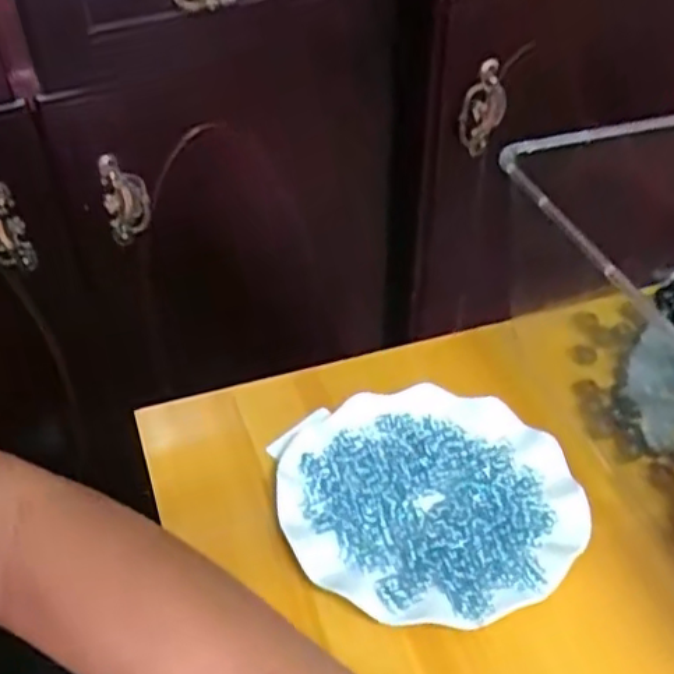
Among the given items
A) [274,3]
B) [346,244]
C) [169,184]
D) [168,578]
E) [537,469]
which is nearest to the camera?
[168,578]

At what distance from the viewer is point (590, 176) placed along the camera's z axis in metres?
0.845

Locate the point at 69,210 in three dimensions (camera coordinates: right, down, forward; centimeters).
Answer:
(-25.1, -11.7, 74.3)

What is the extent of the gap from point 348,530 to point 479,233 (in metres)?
0.490

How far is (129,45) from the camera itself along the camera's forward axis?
0.665 meters

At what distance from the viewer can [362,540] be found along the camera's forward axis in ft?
1.534

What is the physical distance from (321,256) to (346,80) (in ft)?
0.588

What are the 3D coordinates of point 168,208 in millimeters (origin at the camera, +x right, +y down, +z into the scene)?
(-167, -124, 788)

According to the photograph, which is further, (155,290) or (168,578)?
(155,290)

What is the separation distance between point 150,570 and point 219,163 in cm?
51.9

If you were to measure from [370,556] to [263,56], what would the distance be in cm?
45.8

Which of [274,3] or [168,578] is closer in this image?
[168,578]

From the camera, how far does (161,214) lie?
787 mm

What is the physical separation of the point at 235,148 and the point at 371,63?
149 millimetres

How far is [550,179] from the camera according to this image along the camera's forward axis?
2.744ft

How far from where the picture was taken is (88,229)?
76.3 cm

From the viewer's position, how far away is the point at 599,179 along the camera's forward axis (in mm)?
849

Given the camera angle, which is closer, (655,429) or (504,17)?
(655,429)

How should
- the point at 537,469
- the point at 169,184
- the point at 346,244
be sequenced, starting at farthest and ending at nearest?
the point at 346,244
the point at 169,184
the point at 537,469

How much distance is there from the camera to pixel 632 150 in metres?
0.829

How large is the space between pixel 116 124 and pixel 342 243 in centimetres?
27.0

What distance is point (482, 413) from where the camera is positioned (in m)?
0.540

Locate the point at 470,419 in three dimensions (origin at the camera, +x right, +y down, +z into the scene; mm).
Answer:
(91, 57, 538)
